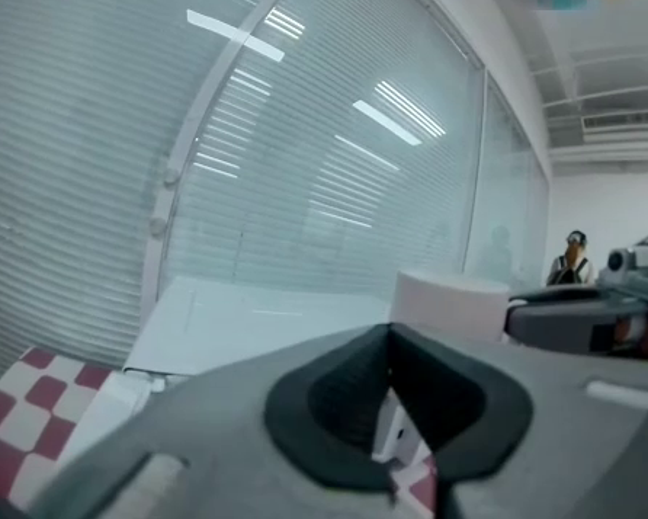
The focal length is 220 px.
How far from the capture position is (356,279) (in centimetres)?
68.9

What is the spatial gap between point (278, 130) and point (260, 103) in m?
0.079

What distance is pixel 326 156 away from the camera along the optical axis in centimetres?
56.7

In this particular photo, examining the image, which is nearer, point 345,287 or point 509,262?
point 345,287

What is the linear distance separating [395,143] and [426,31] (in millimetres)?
709

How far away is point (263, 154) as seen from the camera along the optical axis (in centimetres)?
49.7

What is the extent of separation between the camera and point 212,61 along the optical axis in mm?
381

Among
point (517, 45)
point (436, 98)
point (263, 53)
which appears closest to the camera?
point (263, 53)

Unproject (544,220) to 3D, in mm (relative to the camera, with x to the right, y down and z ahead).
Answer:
(2757, -388, 1884)

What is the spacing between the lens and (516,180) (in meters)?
1.273

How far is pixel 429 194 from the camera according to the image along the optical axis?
2.574 ft

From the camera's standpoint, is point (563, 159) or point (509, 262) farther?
point (563, 159)

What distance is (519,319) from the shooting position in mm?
112

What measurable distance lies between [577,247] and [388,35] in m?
2.335

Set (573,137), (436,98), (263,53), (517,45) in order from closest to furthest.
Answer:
(263,53), (436,98), (517,45), (573,137)

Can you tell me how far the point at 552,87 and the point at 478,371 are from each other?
3693mm

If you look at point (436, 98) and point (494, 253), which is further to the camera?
point (494, 253)

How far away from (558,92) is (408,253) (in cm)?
334.0

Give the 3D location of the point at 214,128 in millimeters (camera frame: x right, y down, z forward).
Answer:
(-262, -281, 435)

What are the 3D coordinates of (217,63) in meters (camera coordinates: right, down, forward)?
(-0.282, -0.439, 0.387)

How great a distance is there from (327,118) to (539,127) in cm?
286.9

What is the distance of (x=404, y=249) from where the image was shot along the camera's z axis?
76.8 centimetres

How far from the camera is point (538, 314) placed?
102mm
